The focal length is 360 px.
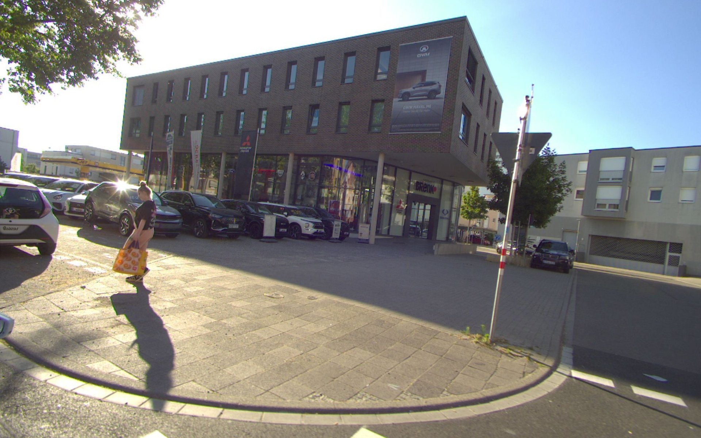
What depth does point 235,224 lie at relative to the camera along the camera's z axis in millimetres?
14461

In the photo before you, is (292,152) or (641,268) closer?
(292,152)

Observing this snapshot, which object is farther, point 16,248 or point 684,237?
point 684,237

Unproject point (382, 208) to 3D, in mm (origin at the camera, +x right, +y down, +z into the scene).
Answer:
(2305, -1462, 27016)

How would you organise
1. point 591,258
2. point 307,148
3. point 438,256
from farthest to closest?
1. point 591,258
2. point 307,148
3. point 438,256

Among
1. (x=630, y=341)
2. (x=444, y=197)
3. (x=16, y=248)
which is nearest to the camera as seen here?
(x=630, y=341)

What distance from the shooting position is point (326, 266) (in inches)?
424

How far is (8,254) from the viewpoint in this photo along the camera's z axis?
7566mm

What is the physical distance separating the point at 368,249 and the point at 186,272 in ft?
40.2

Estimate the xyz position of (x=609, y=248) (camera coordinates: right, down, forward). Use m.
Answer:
(27.83, 2.00, 39.01)

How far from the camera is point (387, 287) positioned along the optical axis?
8523 mm

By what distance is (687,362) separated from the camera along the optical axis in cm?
551

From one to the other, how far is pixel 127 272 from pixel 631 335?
361 inches

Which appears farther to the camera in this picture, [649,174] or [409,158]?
[649,174]

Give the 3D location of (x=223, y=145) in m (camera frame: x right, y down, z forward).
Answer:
(-10.59, -6.67, 29.82)

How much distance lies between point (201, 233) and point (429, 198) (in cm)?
1971

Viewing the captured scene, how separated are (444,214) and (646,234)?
22517 millimetres

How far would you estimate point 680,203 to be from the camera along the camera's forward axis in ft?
113

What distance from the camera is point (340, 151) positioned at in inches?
941

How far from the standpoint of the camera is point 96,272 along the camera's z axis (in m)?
6.68

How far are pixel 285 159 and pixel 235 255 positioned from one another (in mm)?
21909

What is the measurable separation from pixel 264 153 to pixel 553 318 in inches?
953

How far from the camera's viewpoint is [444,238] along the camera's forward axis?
102 feet
